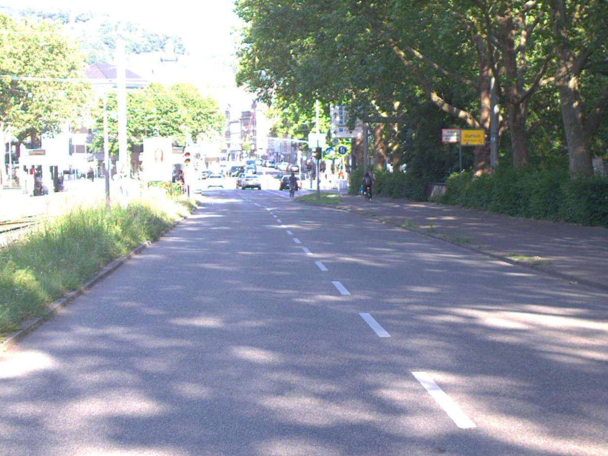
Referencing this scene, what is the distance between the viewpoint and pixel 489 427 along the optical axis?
10442 millimetres

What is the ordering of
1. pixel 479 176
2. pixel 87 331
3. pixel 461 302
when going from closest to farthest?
1. pixel 87 331
2. pixel 461 302
3. pixel 479 176

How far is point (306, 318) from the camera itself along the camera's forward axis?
1807cm

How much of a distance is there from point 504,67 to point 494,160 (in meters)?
4.48

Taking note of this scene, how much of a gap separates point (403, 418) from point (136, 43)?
38428 millimetres

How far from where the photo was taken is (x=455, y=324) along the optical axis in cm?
1752

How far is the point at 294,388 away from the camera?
483 inches

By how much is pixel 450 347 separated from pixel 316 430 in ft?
16.6

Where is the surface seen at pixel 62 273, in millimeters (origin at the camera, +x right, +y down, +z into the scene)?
(-2916, 553, 20539)

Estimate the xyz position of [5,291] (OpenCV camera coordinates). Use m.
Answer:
(-3.02, 0.64, 17.12)

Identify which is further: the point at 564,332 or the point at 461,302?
the point at 461,302

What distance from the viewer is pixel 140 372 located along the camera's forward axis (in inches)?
516

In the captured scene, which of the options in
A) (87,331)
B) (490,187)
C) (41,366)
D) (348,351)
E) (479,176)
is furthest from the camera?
(479,176)

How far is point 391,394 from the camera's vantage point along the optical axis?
468 inches

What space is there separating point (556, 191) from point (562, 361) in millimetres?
39149

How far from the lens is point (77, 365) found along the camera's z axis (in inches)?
534

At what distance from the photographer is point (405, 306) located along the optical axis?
1968 cm

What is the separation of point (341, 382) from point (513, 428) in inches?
91.8

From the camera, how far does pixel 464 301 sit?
20.7 m

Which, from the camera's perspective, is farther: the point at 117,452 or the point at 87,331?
the point at 87,331

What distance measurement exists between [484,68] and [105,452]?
70943 mm

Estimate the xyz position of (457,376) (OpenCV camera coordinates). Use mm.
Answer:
(1168, 1119, 13003)

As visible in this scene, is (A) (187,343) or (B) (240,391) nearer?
(B) (240,391)
